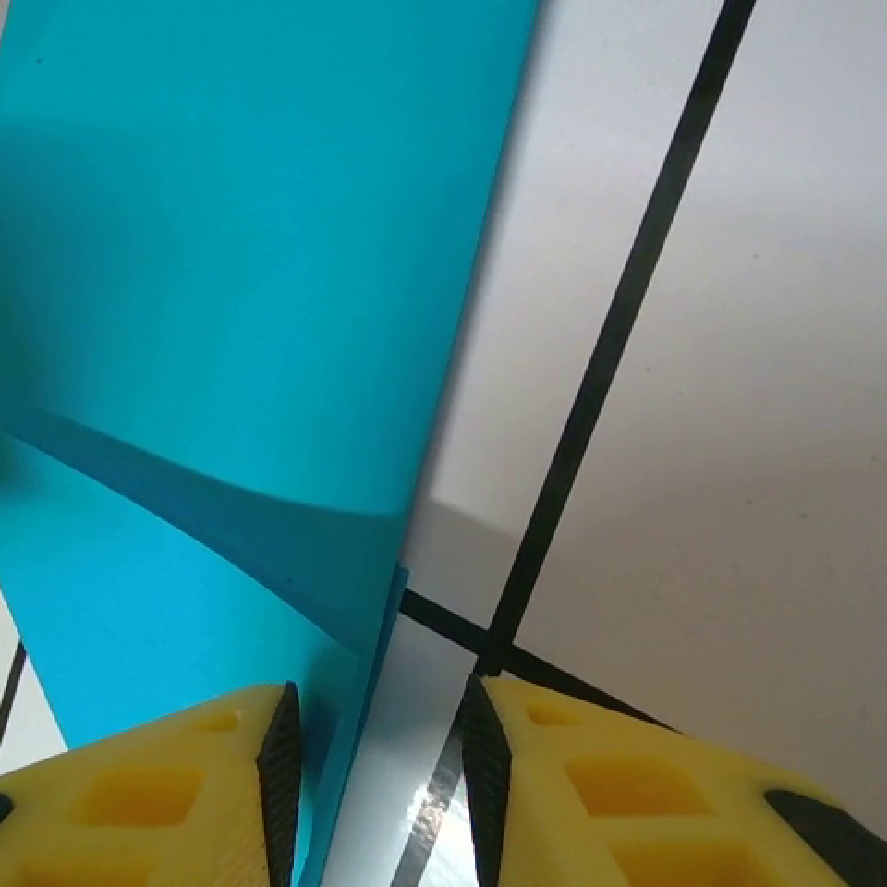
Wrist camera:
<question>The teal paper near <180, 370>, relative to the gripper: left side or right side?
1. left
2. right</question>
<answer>1</answer>
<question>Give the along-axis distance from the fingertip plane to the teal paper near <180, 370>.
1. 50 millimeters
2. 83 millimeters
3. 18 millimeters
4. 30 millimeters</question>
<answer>1</answer>
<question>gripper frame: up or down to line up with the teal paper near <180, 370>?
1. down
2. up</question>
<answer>2</answer>
